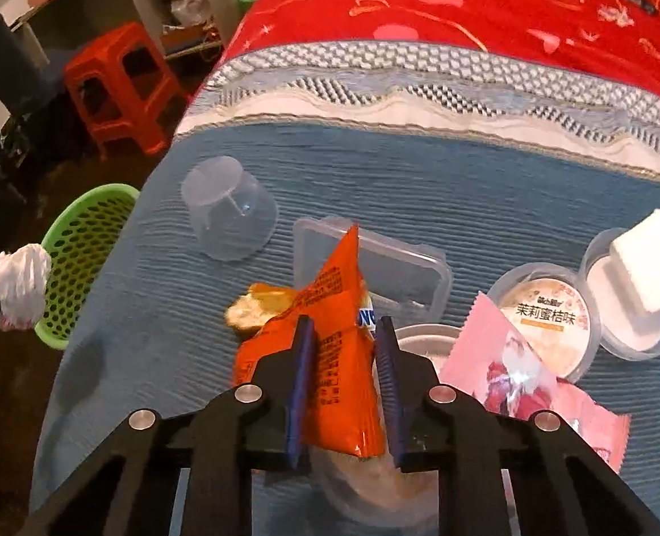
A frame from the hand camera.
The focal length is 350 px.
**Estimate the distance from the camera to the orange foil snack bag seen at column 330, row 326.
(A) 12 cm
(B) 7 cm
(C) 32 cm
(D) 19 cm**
(A) 12 cm

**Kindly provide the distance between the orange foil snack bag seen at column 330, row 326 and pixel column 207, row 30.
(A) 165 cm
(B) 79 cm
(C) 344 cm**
(A) 165 cm

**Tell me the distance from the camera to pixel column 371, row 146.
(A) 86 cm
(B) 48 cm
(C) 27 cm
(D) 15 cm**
(C) 27 cm

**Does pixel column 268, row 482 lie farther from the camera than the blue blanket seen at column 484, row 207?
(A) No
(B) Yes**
(A) No

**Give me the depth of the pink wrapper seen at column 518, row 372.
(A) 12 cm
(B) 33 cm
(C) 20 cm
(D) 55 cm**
(A) 12 cm

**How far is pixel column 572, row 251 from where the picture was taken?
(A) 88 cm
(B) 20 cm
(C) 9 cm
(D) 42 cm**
(B) 20 cm

